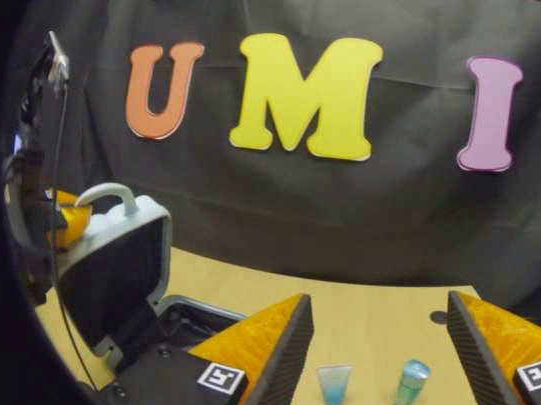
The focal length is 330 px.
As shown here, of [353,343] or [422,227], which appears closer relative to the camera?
[353,343]

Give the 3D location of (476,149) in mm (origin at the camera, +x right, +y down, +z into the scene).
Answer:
(491, -138, 628)

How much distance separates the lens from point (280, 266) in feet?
2.88

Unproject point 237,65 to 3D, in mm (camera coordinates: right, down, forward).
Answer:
(-110, -400, 768)

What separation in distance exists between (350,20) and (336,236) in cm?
62.8

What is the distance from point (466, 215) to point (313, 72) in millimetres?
576

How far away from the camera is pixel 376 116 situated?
2.208 feet

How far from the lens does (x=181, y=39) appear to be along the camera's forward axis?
82.2 cm

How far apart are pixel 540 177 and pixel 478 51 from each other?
1.464 ft

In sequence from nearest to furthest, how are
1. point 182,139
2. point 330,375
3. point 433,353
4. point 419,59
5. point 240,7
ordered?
point 330,375 < point 433,353 < point 419,59 < point 240,7 < point 182,139

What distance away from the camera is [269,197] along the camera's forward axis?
81.7 cm

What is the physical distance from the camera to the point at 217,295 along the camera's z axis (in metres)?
0.77

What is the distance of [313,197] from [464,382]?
59.1 centimetres

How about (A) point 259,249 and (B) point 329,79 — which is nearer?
(B) point 329,79

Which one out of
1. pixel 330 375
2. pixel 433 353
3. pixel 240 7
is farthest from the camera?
pixel 240 7

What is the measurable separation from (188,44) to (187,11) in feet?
0.46

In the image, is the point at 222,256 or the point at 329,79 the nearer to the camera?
the point at 329,79

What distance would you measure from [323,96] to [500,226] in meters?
0.62

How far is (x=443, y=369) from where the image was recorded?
1.561ft

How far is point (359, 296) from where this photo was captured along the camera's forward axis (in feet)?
2.53

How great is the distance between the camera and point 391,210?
729mm

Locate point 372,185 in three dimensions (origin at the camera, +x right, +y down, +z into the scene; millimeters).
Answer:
(240, -44, 714)

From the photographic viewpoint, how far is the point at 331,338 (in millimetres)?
614
